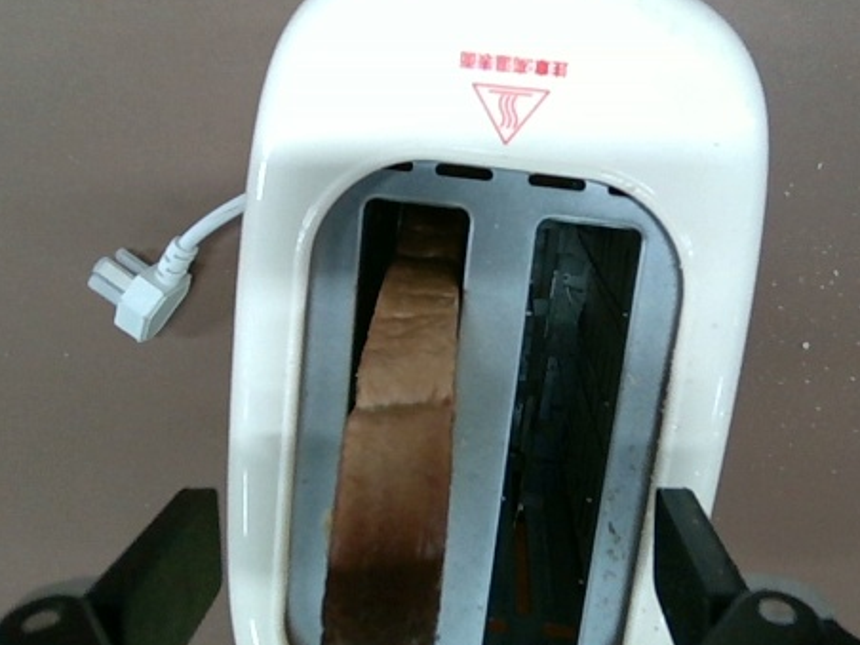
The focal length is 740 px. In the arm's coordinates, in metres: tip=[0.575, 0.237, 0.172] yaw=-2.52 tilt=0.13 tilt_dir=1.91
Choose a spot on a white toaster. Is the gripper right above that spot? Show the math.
White toaster: pixel (510, 46)
Spot straight below the gripper: (447, 454)
Offset right in the image ≈ 0.017 m
Offset up in the image ≈ 0.100 m
Image right, in the arm's axes = (cos(yaw), sin(yaw)) = (cos(-2.52), sin(-2.52)) = (-0.813, -0.582)
Image up, in the arm's axes = (-sin(yaw), cos(yaw)) = (0.582, -0.813)
Move = offset right × image right + offset up × image up = 0.017 × (-0.813, -0.582) + 0.100 × (0.582, -0.813) = (0.044, -0.091) m
Target = tip + move = (0.575, 0.237) + (0.044, -0.091) = (0.619, 0.146) m
Distance to move = √(0.044² + (-0.091)²) = 0.101 m
Lined up (within 0.02 m)? 0.101 ≥ 0.02, so no
